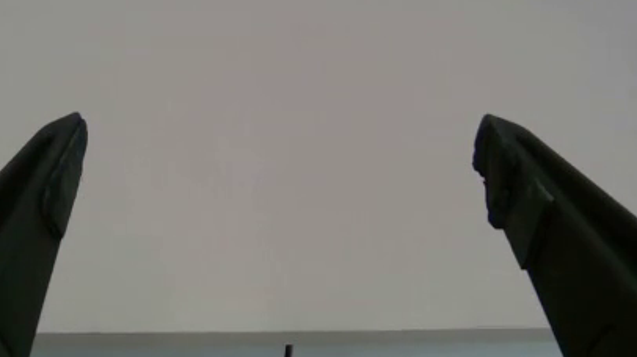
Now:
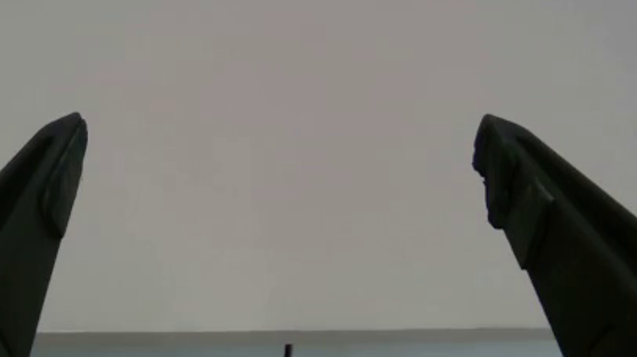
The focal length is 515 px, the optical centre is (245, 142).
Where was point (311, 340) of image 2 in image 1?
[312, 341]
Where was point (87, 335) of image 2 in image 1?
[87, 336]
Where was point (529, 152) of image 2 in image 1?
on the gripper
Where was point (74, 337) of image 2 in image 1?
[75, 338]
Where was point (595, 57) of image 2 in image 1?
[596, 57]
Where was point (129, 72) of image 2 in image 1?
[130, 72]
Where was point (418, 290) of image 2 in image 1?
[418, 291]
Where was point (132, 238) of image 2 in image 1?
[133, 239]
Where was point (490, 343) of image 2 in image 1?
[490, 344]
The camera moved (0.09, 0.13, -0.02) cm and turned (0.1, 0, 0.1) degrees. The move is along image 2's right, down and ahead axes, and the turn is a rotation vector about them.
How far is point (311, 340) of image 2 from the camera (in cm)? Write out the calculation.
Same point in image 1: (312, 341)
Lens distortion: small
Without the rotation = (312, 341) rotated by (-0.1, 0, -0.1) degrees = (312, 342)
Disparity in y = 342 - 340 = 2 px, too small to triangulate
Depth by eye ~ 30.7 cm
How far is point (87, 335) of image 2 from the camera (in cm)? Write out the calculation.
Same point in image 1: (87, 336)
Lens distortion: small
Without the rotation = (87, 336) rotated by (-0.1, 0, -0.1) degrees = (87, 337)
Disparity in y = 337 - 335 = 2 px, too small to triangulate
Depth by eye ~ 30.6 cm
